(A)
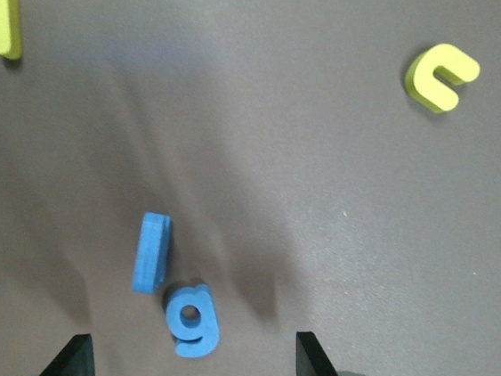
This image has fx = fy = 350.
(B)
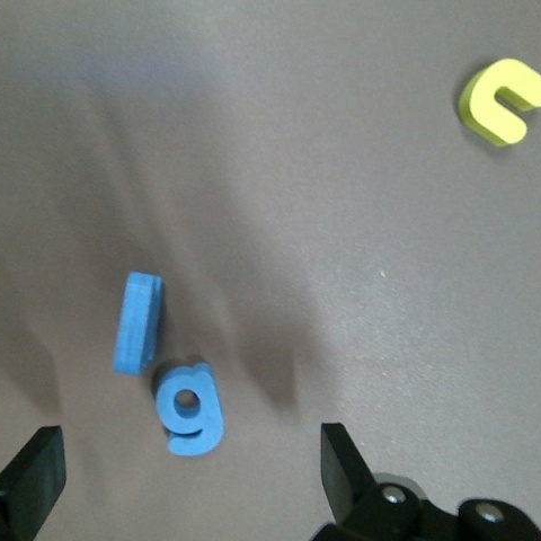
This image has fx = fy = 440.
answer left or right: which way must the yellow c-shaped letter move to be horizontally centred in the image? left
